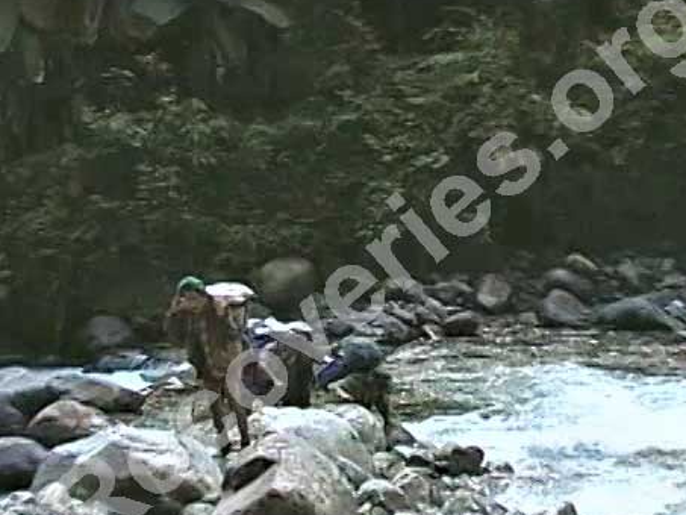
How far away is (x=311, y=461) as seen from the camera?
5.69 metres

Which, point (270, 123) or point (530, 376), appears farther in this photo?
point (270, 123)

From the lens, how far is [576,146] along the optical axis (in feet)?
38.6

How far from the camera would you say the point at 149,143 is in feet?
35.8

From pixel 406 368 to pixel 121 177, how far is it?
10.7 ft

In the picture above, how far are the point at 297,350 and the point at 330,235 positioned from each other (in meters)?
3.91

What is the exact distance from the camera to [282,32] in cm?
1180

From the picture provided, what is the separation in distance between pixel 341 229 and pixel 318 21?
2.02 m

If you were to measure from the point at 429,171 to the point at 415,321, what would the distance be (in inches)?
70.4

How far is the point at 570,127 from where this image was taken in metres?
11.7

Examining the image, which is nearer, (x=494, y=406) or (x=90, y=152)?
(x=494, y=406)

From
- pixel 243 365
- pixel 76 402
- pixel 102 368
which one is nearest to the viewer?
pixel 243 365

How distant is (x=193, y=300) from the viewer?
624cm

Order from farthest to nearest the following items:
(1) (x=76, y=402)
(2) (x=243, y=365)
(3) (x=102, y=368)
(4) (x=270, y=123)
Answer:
(4) (x=270, y=123) > (3) (x=102, y=368) > (1) (x=76, y=402) > (2) (x=243, y=365)

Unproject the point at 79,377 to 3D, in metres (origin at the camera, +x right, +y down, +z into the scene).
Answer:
(-1.61, 0.73, 8.29)

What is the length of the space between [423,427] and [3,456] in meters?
2.24

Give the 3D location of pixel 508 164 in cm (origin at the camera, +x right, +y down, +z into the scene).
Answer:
(140, -79, 1165)

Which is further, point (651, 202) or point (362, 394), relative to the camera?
point (651, 202)

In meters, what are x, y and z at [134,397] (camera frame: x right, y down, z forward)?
(-1.25, 0.84, 8.14)

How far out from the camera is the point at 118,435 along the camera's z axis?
20.1 ft

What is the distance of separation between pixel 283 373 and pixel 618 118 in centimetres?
562

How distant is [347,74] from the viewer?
1179 cm

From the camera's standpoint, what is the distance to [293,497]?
210 inches
